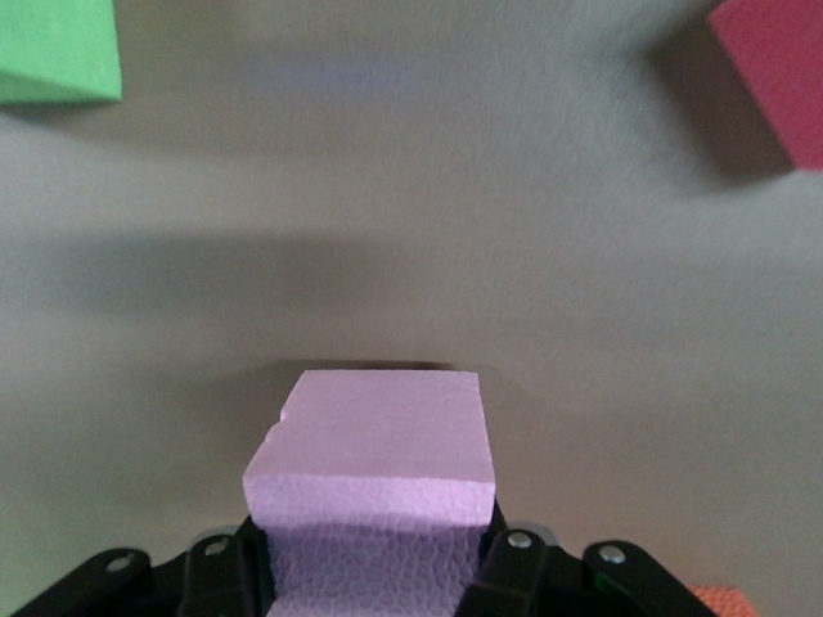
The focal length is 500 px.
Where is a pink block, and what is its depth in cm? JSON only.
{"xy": [369, 482], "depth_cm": 11.2}
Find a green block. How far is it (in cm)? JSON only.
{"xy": [58, 44], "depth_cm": 14.9}
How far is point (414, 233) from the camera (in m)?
0.181
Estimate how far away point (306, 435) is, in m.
0.130
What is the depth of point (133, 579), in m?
0.102
